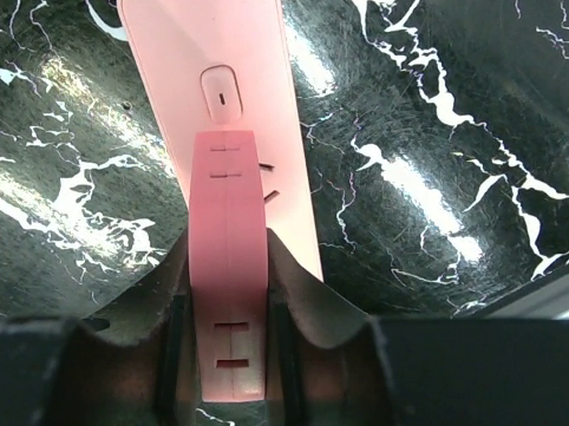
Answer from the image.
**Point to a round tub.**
I don't see a round tub.

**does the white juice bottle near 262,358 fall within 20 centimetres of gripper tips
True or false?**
I can't spot any white juice bottle.

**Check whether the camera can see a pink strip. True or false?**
true

